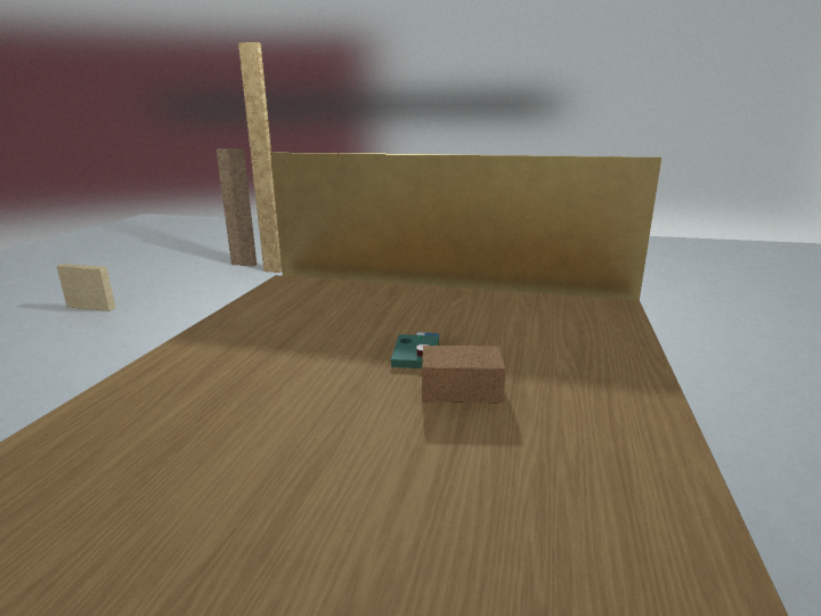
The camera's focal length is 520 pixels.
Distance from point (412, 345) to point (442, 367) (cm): 21
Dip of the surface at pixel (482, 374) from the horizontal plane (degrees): 88
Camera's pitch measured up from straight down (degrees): 69
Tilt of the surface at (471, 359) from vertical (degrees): 90
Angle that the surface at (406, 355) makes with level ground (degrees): 2
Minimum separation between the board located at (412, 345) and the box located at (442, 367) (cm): 3
